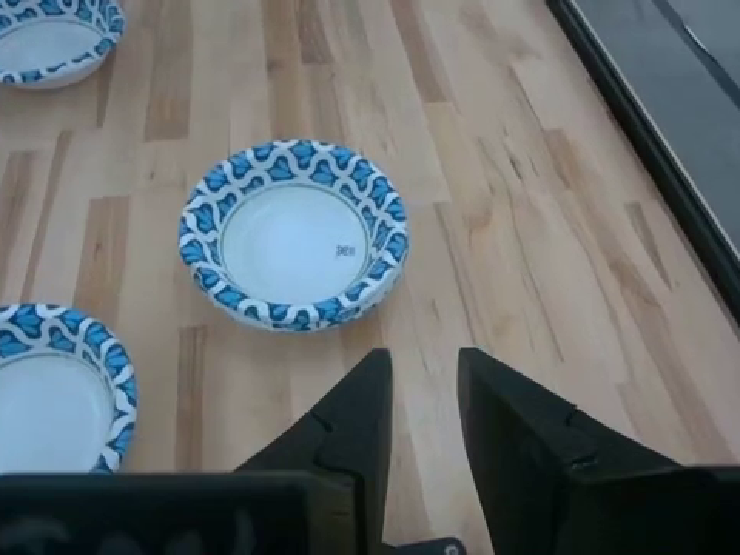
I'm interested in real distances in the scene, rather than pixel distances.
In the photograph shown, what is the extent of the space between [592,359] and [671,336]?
80 millimetres

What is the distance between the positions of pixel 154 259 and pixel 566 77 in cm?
52.6

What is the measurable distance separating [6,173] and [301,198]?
29.8 cm

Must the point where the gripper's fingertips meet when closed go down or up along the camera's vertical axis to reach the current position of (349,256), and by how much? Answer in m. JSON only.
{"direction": "up", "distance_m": 0.038}

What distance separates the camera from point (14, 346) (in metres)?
0.380

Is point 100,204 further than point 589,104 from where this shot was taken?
No

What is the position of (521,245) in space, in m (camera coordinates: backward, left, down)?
(-0.480, -0.146, -0.031)

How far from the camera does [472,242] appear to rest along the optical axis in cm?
47.8

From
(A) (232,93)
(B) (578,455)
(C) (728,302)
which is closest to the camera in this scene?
(B) (578,455)

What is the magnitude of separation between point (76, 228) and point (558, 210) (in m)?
0.467

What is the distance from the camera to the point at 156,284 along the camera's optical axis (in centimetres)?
43.7

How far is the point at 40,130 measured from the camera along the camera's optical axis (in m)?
0.529

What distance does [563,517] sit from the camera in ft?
0.203

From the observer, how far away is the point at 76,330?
367 mm

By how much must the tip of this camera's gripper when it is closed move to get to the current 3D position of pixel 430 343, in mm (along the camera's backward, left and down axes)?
(-312, -40, 36)

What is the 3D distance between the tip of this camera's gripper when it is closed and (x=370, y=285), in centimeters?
27.7

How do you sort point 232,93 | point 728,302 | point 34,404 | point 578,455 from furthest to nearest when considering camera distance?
point 232,93
point 728,302
point 34,404
point 578,455

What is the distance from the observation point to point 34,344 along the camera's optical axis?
382 mm

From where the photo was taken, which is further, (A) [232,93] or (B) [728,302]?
(A) [232,93]

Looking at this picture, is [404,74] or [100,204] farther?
[404,74]

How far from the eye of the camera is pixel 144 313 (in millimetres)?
421

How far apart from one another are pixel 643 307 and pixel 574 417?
43.6 cm

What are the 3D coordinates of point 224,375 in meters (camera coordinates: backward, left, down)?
(-0.397, 0.115, 0.078)

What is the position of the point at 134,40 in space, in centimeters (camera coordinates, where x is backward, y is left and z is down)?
(-61.6, 29.0, -29.2)

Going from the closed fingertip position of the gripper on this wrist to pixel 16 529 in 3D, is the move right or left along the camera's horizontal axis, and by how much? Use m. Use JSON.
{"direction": "left", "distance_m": 0.037}

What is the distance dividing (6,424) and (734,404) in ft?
1.865

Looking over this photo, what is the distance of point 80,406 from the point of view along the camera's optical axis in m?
0.372
